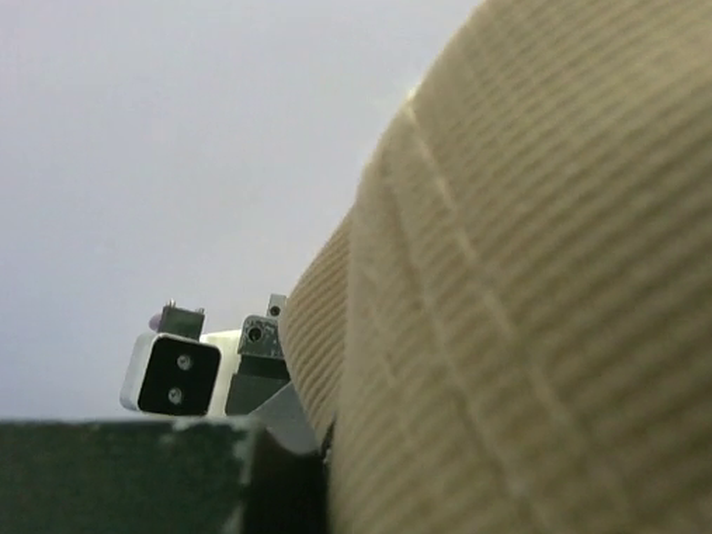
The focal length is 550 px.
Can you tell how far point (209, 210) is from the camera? about 751 mm
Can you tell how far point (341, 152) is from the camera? about 763 mm
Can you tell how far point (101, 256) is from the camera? about 740 mm
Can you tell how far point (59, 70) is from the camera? about 657 mm
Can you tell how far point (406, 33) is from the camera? about 726 mm
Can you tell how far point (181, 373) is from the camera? about 288 mm
